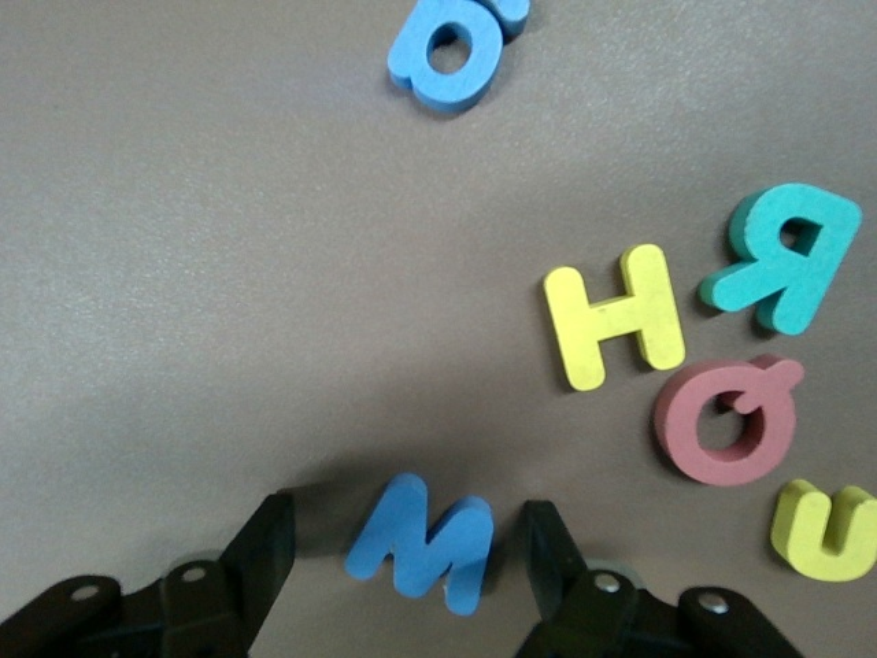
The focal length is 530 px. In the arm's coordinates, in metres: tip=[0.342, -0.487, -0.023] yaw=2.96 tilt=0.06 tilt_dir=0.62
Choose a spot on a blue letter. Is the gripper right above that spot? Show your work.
Blue letter: pixel (455, 547)
Going straight down, the gripper lands at: (409, 535)
Offset right in the picture ≈ 0.015 m
Offset up in the picture ≈ 0.008 m (measured parallel to the ground, though from here the point appears below the landing spot)
Picture right, in the arm's axes = (cos(yaw), sin(yaw)) = (cos(2.96), sin(2.96)) = (-0.984, 0.181)
Picture up, in the arm's axes = (-sin(yaw), cos(yaw)) = (-0.181, -0.984)
Move = offset right × picture right + offset up × picture up = 0.015 × (-0.984, 0.181) + 0.008 × (-0.181, -0.984) = (-0.016, -0.005) m
New position = tip + move = (0.342, -0.487) + (-0.016, -0.005) = (0.326, -0.492) m
Distance to move = √((-0.016)² + (-0.005)²) = 0.017 m
Lined up (within 0.02 m)? 0.017 < 0.02, so yes
